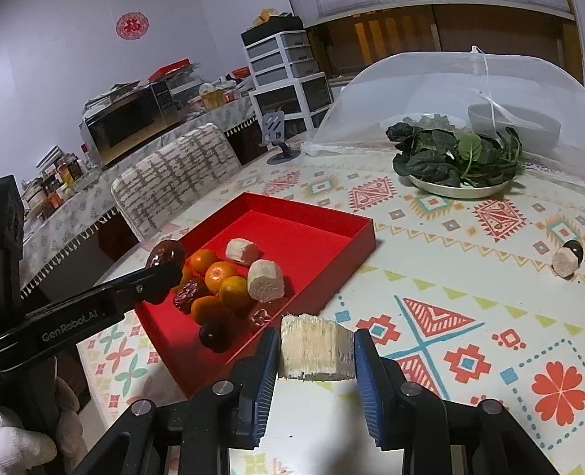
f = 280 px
Prompt: What is the Euclidean distance between the point at (91, 157) and the point at (523, 114), in mm? Answer in JSON.
Response: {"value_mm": 1851}

Prompt: Find the depth of the point at (115, 98). (in mm) Answer in JSON.
Response: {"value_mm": 1079}

Prompt: The point at (523, 114) — depth, in mm? Answer in JSON.
Response: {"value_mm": 349}

Prompt: Tell me the distance between the point at (223, 137) and the point at (115, 98). (in mm) Answer in JSON.
Response: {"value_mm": 837}

Prompt: depth from camera for the point at (91, 157)
(in mm) Answer in JSON.
Response: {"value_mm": 1246}

Prompt: Looking at this photo, what's the depth of the point at (223, 137), in mm? Answer in JSON.
Response: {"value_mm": 845}

